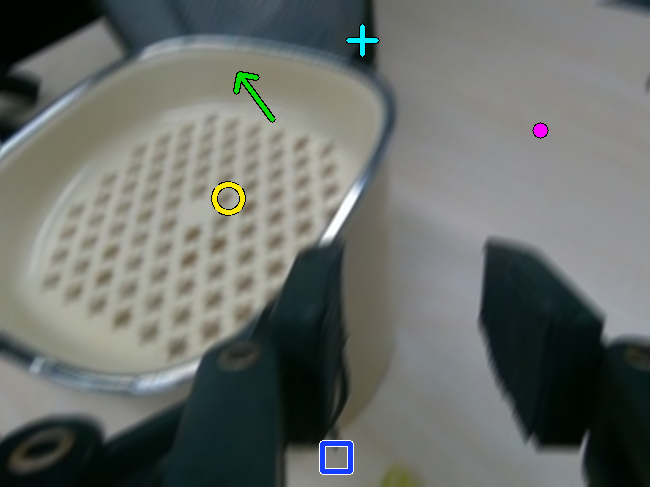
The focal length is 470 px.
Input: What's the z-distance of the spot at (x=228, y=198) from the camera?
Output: Looks like 18.5 centimetres.
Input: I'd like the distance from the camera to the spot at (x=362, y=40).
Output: It's roughly 36.1 centimetres from the lens.
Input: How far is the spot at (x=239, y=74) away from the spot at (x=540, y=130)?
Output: About 21.8 centimetres.
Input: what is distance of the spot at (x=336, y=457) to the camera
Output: Its depth is about 21.8 centimetres.
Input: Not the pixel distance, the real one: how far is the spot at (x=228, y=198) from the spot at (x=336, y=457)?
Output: About 12.9 centimetres.
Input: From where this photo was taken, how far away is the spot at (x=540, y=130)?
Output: I'd estimate 31.7 centimetres.
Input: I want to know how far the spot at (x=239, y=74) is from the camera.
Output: Its depth is about 20.7 centimetres.
